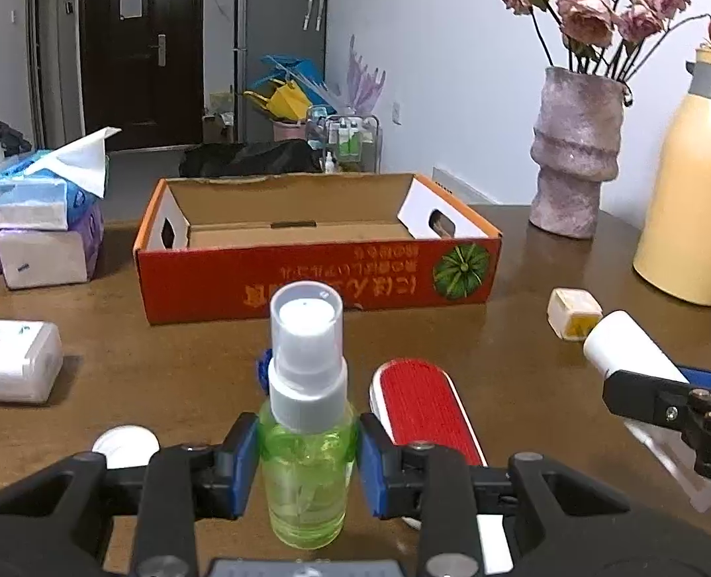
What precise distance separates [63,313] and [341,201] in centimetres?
36.8

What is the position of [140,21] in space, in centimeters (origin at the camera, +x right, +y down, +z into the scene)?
(-192.0, -250.0, 378.2)

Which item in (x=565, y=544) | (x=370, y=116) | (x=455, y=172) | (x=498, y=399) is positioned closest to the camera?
(x=565, y=544)

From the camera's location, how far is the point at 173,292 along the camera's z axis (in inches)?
15.58

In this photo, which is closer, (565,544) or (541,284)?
(565,544)

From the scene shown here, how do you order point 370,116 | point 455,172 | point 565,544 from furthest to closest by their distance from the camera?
point 370,116
point 455,172
point 565,544

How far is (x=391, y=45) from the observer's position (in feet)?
6.289

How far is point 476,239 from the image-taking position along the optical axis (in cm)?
44.5

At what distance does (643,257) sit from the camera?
57.6 centimetres

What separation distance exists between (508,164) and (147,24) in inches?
158.64

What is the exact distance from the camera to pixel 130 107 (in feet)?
13.528

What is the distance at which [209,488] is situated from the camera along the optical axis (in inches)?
3.74

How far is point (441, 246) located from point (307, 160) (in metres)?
1.298

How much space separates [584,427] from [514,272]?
0.259 m

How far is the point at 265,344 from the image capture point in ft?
1.295

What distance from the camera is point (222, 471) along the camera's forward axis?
0.100 m

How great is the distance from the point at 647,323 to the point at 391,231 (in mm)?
338

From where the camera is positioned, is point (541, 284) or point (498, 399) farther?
point (541, 284)

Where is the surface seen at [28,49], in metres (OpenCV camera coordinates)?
(-2.228, -1.708, 2.606)

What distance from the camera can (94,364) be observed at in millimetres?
348

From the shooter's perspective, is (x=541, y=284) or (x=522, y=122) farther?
(x=522, y=122)

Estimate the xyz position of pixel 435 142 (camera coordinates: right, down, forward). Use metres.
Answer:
(0.285, -0.507, 1.663)

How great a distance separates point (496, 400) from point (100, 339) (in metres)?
0.324
